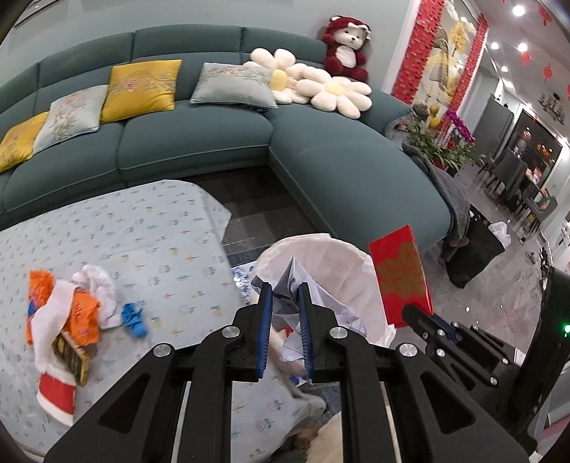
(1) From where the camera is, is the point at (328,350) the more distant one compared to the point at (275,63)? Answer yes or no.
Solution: No
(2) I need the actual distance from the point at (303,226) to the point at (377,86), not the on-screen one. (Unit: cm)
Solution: Around 132.8 centimeters
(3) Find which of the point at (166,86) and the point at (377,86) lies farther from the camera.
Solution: The point at (377,86)
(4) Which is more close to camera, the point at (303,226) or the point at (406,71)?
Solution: The point at (303,226)
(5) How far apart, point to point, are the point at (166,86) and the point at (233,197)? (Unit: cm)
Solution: Around 70.5 centimeters
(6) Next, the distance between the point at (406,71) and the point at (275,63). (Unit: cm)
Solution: Around 106.4 centimeters
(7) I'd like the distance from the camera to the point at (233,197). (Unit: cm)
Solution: Around 116.6 centimeters
